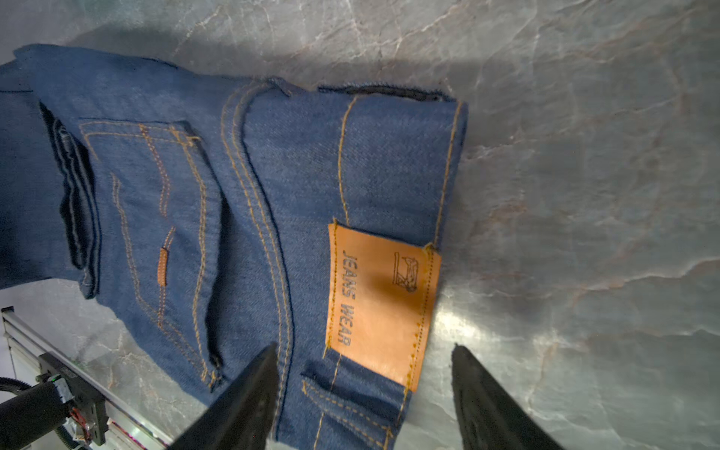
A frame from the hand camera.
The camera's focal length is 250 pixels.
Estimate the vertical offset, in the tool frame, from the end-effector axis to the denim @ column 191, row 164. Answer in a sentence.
For the arm to point straight at the denim @ column 191, row 164, its up/down shift in gripper coordinates is 50 mm up.
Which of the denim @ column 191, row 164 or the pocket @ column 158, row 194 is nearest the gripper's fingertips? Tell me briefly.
the denim
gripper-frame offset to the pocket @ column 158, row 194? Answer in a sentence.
Move 130 mm left, 27 mm up and 92 mm forward.
